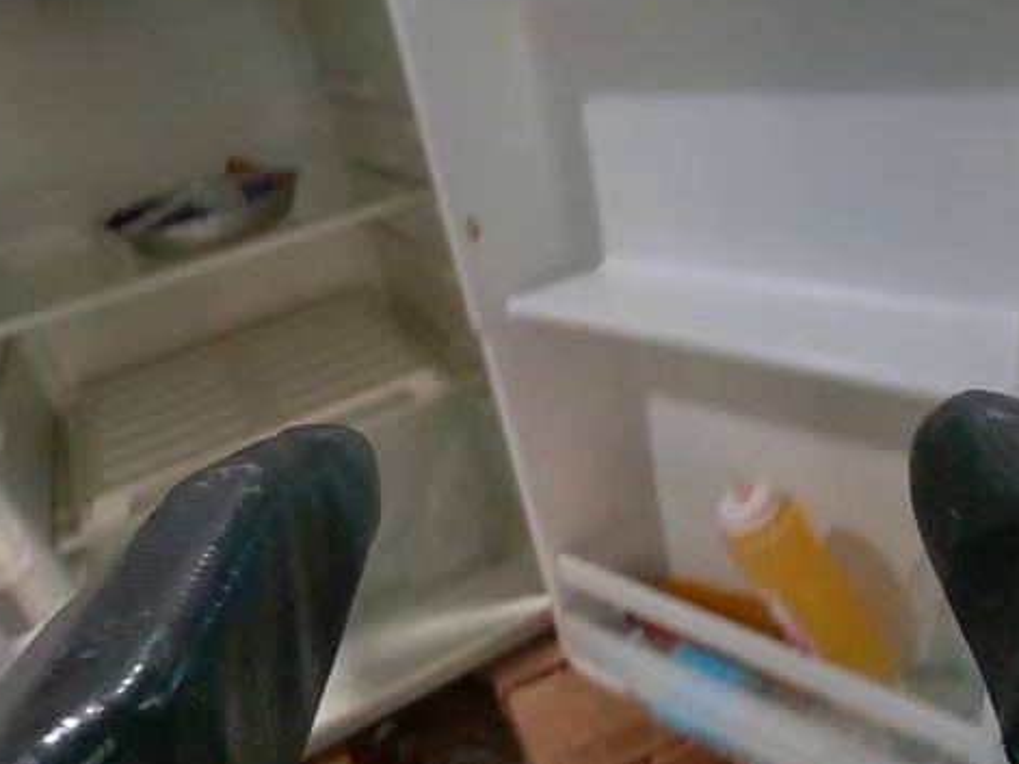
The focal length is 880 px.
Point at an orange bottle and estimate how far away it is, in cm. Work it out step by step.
Location: (803, 578)
Edge pixels: (733, 487), (871, 678)
Size in pixels = √((871 - 733)² + (678 - 487)²) = 236 px
Real size ≈ 15.4 cm
Depth = focal length × real size / size in pixels = 880 × 15.4 / 236 = 57.4 cm
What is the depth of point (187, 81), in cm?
85.2
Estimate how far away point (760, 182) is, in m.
0.488
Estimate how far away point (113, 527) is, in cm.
72.4
